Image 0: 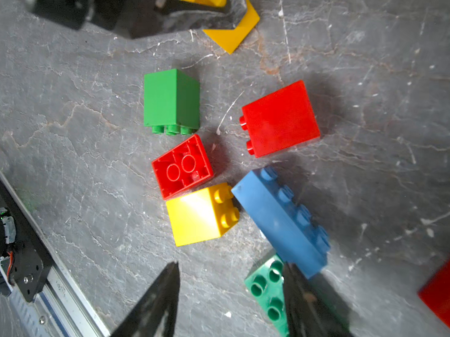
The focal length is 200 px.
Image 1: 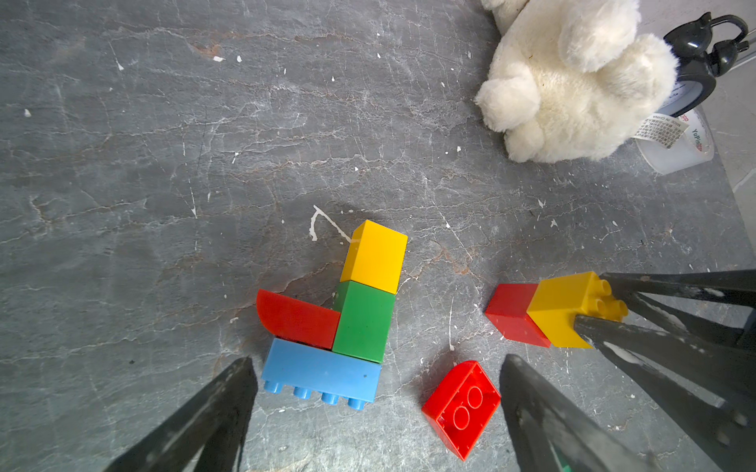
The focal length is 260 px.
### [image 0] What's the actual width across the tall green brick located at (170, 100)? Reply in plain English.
Best guess: 1.7 inches.

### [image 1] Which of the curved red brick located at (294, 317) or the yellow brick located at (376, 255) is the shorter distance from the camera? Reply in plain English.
The curved red brick is closer to the camera.

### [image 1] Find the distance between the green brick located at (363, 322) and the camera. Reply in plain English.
It's roughly 6.3 inches from the lens.

